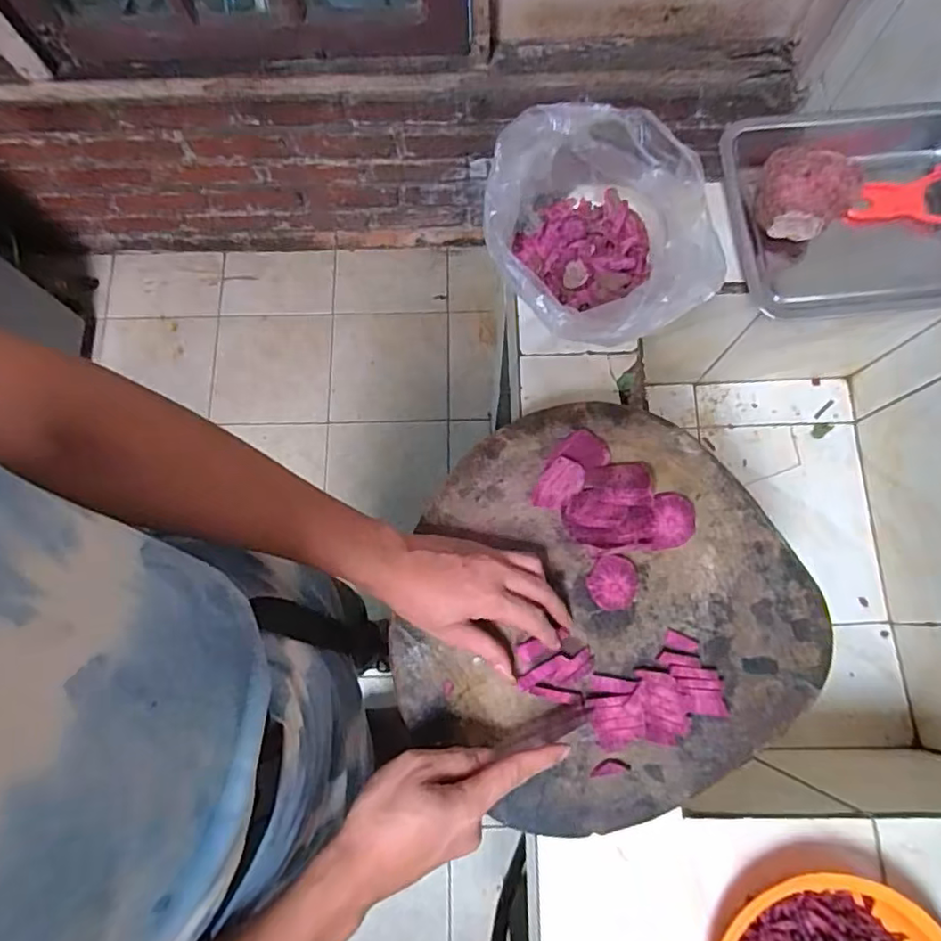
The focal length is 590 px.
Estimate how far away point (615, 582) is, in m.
0.503
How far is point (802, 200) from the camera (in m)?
0.586
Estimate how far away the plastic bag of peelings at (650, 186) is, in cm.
59.0
